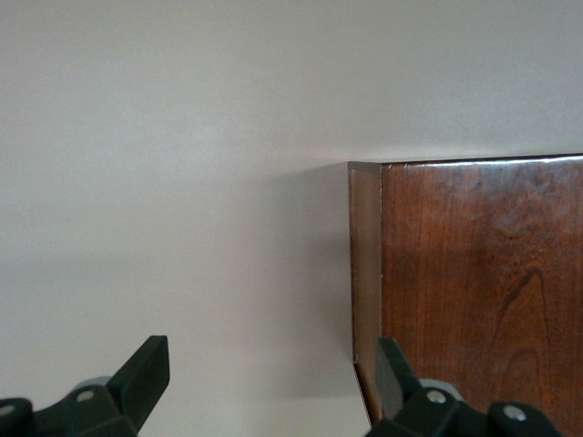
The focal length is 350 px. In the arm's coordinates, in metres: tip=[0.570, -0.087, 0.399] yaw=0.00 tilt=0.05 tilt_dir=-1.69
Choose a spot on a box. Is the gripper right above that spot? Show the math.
Box: pixel (474, 282)
Going straight down, the gripper lands at: (289, 225)
Offset right in the image ~ 0.193 m
Offset up in the image ~ -0.032 m
Image right, in the arm's axes = (cos(yaw), sin(yaw)) = (cos(0.00), sin(0.00)) = (1.000, 0.000)
Image up, in the arm's axes = (-sin(yaw), cos(yaw)) = (0.000, 1.000)
Move = offset right * image right + offset up * image up = 0.193 * (1.000, 0.000) + (-0.032) * (0.000, 1.000) = (0.193, -0.032) m
Goal = tip + move = (0.570, -0.087) + (0.193, -0.032) = (0.763, -0.119) m
Length of the move = sqrt(0.193**2 + (-0.032)**2) = 0.196 m
Lined up (within 0.02 m)? 0.196 >= 0.02, so no
